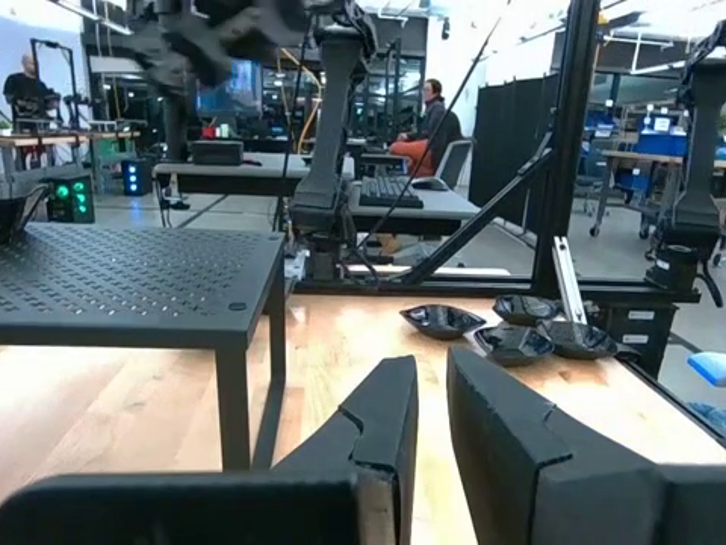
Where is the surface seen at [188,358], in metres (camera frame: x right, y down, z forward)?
(-0.191, 0.094, 0.541)

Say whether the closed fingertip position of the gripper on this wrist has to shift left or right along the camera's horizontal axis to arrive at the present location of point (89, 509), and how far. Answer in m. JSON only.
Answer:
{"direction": "left", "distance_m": 0.034}

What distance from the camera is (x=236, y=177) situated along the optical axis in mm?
1141

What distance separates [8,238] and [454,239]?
0.561 meters

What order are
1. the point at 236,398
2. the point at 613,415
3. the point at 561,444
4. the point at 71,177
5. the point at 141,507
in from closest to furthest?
the point at 141,507 < the point at 561,444 < the point at 236,398 < the point at 613,415 < the point at 71,177

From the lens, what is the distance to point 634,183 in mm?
4125

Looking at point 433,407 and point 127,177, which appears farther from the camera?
point 127,177

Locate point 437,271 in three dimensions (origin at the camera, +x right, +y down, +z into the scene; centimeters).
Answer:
(12.8, -0.1, 83.5)

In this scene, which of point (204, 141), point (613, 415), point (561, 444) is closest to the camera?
point (561, 444)

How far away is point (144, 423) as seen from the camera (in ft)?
1.388

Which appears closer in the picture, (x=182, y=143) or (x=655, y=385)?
(x=655, y=385)

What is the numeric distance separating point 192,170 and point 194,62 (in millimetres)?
787

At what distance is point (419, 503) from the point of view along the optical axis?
13.39 inches

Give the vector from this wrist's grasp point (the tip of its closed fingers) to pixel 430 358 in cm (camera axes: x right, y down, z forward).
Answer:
(6.4, 7.8, 45.2)

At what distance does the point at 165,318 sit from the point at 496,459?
21.9cm

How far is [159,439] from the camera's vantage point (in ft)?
1.314

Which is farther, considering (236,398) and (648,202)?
(648,202)

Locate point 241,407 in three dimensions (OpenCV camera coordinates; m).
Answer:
(-0.064, 0.072, 0.261)

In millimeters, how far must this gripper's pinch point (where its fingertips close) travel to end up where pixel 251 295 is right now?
198

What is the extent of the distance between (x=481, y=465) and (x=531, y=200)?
785 millimetres

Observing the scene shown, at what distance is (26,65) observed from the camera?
395.2cm

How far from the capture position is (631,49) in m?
4.161

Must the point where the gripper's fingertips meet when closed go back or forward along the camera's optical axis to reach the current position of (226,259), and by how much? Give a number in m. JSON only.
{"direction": "forward", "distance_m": 0.251}

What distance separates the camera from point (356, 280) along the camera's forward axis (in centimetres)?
77.5

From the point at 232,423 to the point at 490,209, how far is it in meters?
0.584

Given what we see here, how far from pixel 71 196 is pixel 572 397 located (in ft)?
12.901

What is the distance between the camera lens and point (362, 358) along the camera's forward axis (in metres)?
0.555
